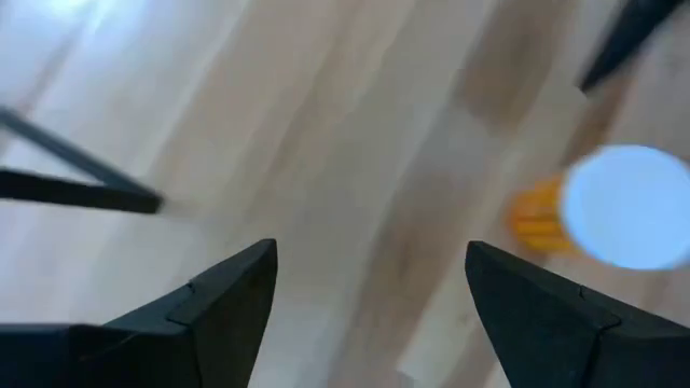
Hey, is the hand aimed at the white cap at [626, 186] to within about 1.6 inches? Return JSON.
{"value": false}
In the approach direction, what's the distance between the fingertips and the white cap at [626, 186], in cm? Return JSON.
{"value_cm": 1.8}
